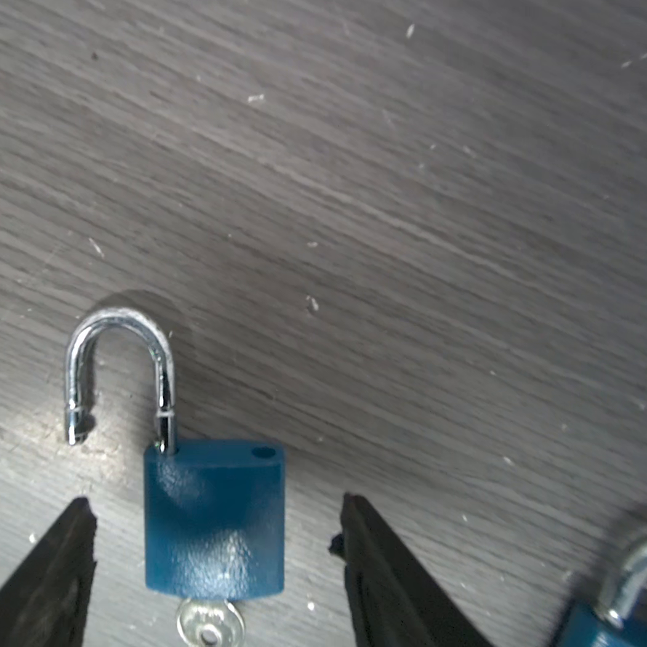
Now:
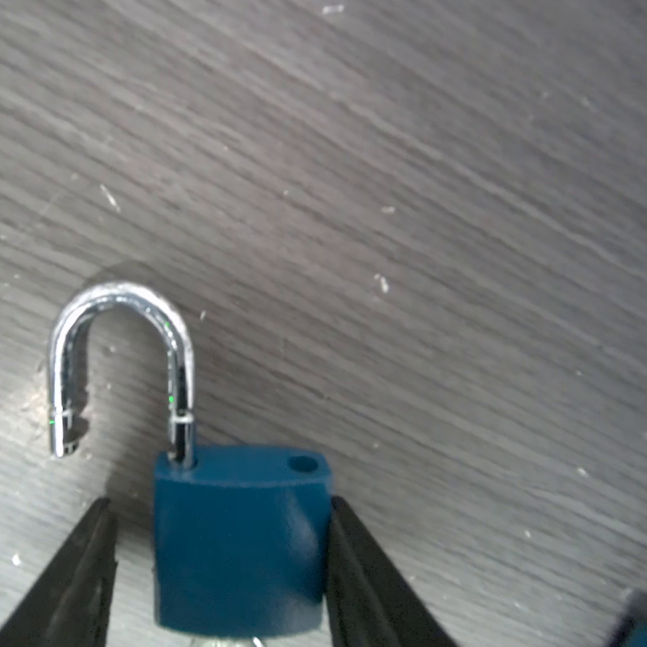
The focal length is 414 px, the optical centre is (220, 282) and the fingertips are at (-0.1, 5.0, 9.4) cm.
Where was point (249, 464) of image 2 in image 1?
[218, 451]
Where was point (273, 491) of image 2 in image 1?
[238, 471]
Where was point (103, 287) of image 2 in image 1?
[103, 312]
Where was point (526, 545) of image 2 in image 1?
[464, 529]
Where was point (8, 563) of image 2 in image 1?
[26, 541]
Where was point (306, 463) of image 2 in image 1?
[265, 452]
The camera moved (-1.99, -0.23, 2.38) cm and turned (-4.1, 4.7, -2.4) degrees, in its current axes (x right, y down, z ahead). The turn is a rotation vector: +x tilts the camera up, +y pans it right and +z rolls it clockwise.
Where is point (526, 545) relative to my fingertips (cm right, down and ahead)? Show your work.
In image 1: (464, 529)
Lens distortion: small
With the camera's turn undone = (464, 529) rotated by (4.1, -4.7, 2.4) degrees = (403, 490)
Shift in x = 403 − 526 = -123 px
Pixels from centre = 403 − 220 = 183 px
Depth = (focal length × move right − pixels from centre × move ahead) / shift = (414 × (-1.99) − 183 × 2.38) / (-123) = (-823.86 − 435.54) / (-123) = -1259.4 / (-123) = 10.2 cm
Right of the camera ≈ 7.6 cm
Down from the camera ≈ 6.1 cm
Offset = (right, down, depth) − fingertips = (7.6, 6.1, 10.2) − (-0.1, 5.0, 9.4) = (7.7, 1.1, 0.8) cm
Would the fingertips close on that exact spot? no
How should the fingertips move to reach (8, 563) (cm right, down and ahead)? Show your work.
In image 1: (26, 541)
Lens distortion: small
With the camera's turn undone = (26, 541) rotated by (4.1, -4.7, 2.4) degrees = (-18, 503)
Shift in y = 503 − 563 = -60 px
Pixels from centre = 503 − 282 = 221 px
Depth = (focal length × move down − pixels from centre × move ahead) / shift = (414 × (-0.23) − 221 × 2.38) / (-60) = (-95.22 − 525.98) / (-60) = -621.2 / (-60) = 10.4 cm
Right of the camera ≈ -5.3 cm
Down from the camera ≈ 6.7 cm
Offset = (right, down, depth) − fingertips = (-5.3, 6.7, 10.4) − (-0.1, 5.0, 9.4) = (-5.2, 1.7, 1.0) cm
Would the fingertips close on that exact spot? no
